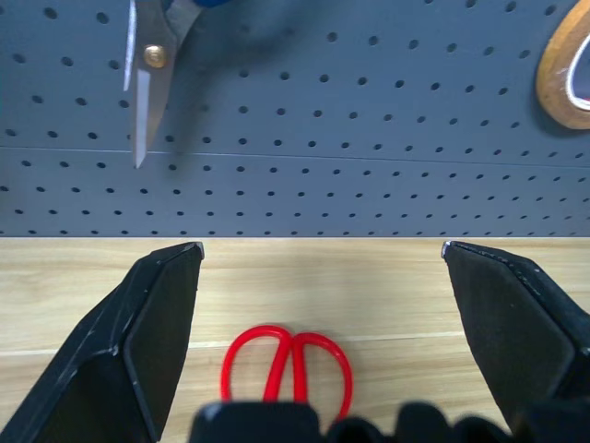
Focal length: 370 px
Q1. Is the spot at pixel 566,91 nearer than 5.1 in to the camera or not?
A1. no

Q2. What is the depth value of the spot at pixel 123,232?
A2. The spot at pixel 123,232 appears at a camera distance of 11.7 in.

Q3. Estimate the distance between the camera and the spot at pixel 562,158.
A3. By my estimate, the spot at pixel 562,158 is 11.2 in from the camera.

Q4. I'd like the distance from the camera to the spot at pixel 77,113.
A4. The camera is separated from the spot at pixel 77,113 by 8.5 in.

